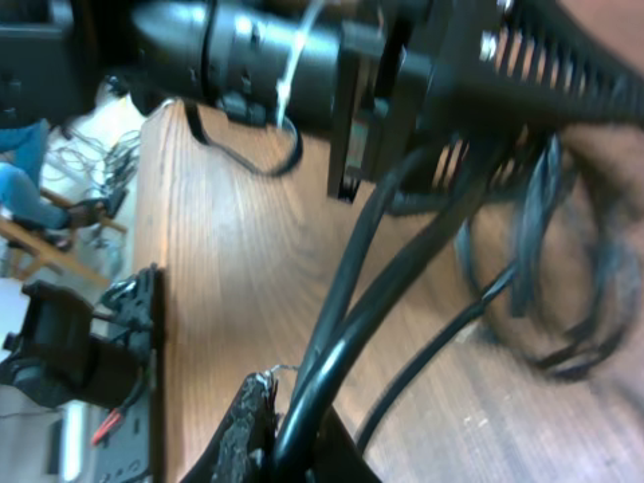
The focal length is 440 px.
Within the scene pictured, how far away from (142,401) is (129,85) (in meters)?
0.336

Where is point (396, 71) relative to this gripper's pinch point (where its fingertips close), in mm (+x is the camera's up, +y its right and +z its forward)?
(88, 30, 45)

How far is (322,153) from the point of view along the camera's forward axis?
528 millimetres

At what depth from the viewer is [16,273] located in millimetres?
1802

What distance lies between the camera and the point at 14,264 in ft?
5.950

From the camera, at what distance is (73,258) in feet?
6.192

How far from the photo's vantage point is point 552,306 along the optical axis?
0.324m

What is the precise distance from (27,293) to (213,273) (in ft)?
0.666

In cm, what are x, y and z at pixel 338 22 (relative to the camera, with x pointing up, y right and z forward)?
(7.8, 0.6, 15.4)

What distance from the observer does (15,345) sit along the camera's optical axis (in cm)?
31.5

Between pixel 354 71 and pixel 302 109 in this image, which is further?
pixel 302 109

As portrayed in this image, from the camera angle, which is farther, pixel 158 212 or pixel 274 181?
pixel 158 212

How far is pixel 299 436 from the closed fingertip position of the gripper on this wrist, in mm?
28

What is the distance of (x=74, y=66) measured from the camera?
0.497 feet

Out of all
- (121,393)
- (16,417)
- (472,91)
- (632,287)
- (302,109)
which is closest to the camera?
(472,91)

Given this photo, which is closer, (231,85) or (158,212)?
(231,85)

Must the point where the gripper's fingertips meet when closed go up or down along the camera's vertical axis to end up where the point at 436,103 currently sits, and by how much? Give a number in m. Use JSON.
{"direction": "up", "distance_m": 0.076}

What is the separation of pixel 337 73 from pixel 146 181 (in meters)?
0.628

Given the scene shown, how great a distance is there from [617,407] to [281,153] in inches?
16.97

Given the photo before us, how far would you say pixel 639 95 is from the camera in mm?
146

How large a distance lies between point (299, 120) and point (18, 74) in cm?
10.5

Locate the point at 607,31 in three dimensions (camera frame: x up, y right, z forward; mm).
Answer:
(201, 272, 430)

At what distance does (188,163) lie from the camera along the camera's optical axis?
0.664 meters

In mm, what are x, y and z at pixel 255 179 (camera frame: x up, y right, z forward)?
(82, -87, 564)

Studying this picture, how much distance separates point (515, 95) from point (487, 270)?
0.812ft

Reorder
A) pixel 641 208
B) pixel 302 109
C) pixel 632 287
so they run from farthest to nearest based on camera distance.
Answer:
pixel 641 208
pixel 632 287
pixel 302 109

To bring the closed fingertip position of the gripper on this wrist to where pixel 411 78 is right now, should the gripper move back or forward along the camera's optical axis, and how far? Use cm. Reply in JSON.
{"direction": "forward", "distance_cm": 3.6}
